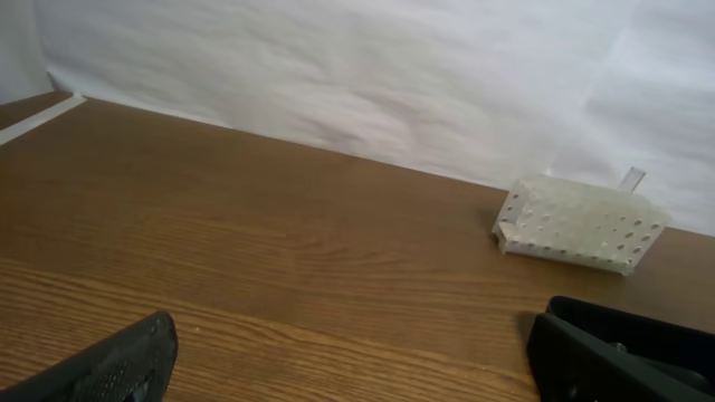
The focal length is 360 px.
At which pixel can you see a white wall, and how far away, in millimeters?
(358, 78), 575 millimeters

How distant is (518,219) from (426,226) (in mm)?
114

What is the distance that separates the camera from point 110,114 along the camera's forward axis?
1.975 feet

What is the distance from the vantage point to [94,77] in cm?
63.2

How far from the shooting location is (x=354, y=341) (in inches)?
11.97

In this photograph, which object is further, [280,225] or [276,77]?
[276,77]

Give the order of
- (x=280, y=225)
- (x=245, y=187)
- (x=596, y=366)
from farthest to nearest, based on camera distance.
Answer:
(x=245, y=187)
(x=280, y=225)
(x=596, y=366)

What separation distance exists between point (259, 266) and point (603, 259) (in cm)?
43.0

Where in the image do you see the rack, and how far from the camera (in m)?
[575,225], 0.443 m

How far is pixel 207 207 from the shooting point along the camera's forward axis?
1.407 feet

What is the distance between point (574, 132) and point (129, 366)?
0.664m

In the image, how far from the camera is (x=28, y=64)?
60.7 cm

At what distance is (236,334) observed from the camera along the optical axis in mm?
288

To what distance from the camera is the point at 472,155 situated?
615 mm

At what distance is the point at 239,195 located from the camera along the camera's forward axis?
461 mm

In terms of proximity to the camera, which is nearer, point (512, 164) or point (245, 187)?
point (245, 187)

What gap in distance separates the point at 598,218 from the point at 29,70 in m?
0.898

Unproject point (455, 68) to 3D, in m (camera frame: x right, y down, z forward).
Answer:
(0.161, -0.203, 0.550)

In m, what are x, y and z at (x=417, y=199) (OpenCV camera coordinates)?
(0.102, -0.004, 0.544)
